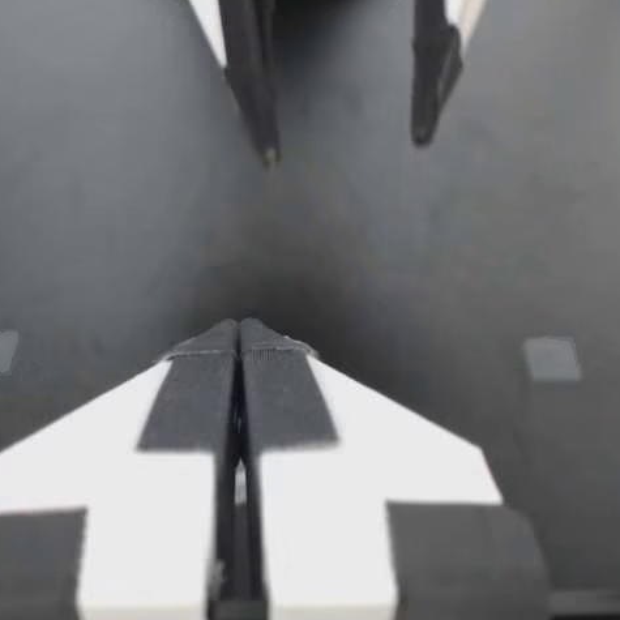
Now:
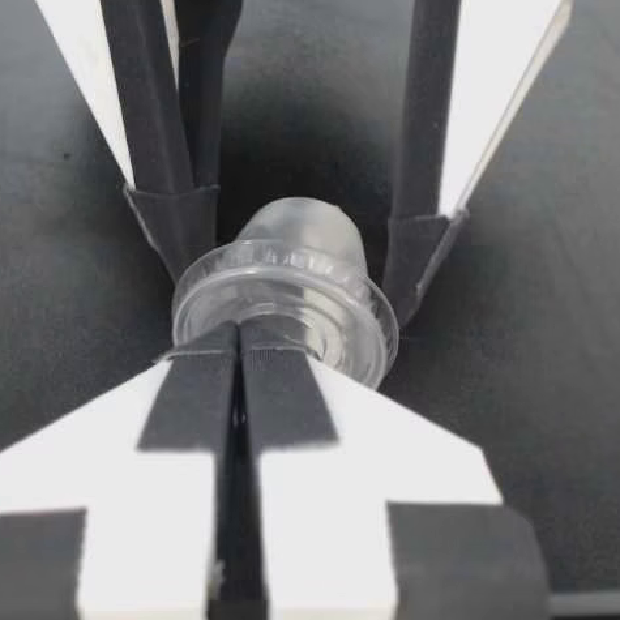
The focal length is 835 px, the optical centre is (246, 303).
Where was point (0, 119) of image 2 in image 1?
[54, 323]
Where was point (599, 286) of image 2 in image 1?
[454, 428]
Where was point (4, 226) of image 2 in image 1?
[58, 396]
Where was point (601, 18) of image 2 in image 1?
[459, 245]
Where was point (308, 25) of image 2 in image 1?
[261, 254]
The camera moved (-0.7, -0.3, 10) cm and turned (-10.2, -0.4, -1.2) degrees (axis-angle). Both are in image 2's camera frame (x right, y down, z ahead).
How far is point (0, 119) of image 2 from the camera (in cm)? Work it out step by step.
In image 1: (54, 323)
Lens distortion: small
Without the rotation = (54, 323) rotated by (10.2, 0.4, 1.2) degrees = (59, 169)
Shift in x = 59 - 0 = 59 px
Pixels from centre = 59 - 246 = -187 px
Depth = (focal length * move right - pixels from centre * move ahead) / shift = (835 * (-0.7) - (-187) * 10) / 59 = (-584.5 - (-1870)) / 59 = 1285.5 / 59 = 21.8 cm
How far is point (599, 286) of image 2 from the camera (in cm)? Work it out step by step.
In image 1: (454, 428)
Lens distortion: small
Without the rotation = (454, 428) rotated by (10.2, 0.4, 1.2) degrees = (457, 283)
Shift in x = 457 - 599 = -142 px
Pixels from centre = 457 - 246 = 211 px
Depth = (focal length * move right - pixels from centre * move ahead) / shift = (835 * (-0.7) - 211 * 10) / (-142) = (-584.5 - 2110) / (-142) = -2694.5 / (-142) = 19.0 cm
